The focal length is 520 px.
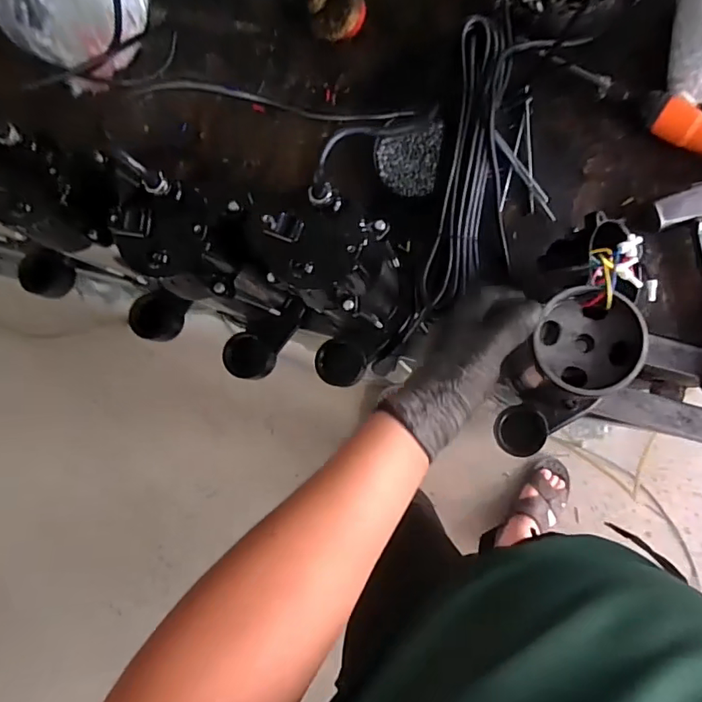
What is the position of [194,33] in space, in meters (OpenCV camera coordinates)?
(-0.203, -0.418, 0.730)

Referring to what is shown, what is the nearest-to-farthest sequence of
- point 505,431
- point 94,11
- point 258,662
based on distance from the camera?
point 258,662 < point 505,431 < point 94,11

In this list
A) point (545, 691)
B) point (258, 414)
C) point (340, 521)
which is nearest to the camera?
point (545, 691)

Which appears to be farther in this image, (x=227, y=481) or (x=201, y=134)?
(x=227, y=481)

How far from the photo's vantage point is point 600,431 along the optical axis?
1.29 metres

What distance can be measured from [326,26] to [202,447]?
3.705 feet

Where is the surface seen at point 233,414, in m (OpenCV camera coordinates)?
(-0.319, 0.180, 1.485)

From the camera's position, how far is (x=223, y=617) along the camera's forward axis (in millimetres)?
295

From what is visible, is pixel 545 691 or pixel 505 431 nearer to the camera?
pixel 545 691

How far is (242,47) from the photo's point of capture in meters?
0.72

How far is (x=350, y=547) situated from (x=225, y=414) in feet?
3.92

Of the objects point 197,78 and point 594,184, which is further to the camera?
point 197,78

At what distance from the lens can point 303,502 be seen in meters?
0.34

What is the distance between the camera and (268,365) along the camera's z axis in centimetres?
63.6

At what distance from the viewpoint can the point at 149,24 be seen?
0.74 m

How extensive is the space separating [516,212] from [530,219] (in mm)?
20

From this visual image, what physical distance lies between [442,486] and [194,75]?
106.6 centimetres

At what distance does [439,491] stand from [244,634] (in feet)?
3.71

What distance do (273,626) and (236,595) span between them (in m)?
0.03

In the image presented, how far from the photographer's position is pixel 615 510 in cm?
127.1

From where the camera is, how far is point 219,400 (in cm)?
148.2

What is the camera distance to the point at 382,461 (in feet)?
1.18

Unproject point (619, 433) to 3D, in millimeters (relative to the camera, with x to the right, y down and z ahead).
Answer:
(690, 213, 1277)
